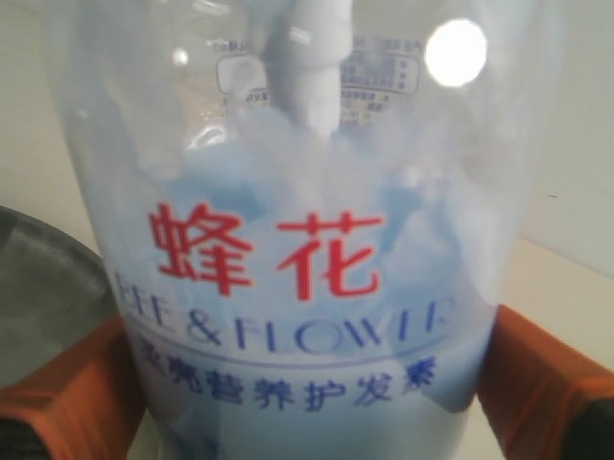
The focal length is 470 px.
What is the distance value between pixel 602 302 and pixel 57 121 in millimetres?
440

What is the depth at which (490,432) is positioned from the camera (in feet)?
0.78

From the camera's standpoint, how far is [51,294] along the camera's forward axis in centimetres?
22.4

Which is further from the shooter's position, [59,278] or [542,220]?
[542,220]

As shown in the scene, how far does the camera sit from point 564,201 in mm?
378

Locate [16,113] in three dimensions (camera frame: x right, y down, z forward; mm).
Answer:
(-216, -74, 357)

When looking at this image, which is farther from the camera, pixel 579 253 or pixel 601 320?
pixel 579 253

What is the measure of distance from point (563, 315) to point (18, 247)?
34.3 cm

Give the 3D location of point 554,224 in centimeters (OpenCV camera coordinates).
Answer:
(20.3, 1.0, 39.1)

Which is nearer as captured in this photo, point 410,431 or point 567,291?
point 410,431

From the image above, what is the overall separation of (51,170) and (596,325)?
0.39m

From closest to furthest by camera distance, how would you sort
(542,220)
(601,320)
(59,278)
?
(59,278), (601,320), (542,220)

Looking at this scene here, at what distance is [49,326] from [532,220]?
35.6 cm

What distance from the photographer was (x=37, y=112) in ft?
1.20

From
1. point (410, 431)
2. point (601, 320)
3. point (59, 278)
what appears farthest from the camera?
point (601, 320)

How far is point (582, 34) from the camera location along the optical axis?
12.59 inches

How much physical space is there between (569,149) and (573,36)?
8.1 centimetres

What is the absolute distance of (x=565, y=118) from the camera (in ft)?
1.14

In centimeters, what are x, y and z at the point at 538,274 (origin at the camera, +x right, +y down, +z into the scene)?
(18.2, 4.8, 37.2)

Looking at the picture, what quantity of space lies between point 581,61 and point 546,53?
0.084ft

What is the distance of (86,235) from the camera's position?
275mm

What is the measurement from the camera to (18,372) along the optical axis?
195 mm

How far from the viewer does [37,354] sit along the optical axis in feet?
0.67
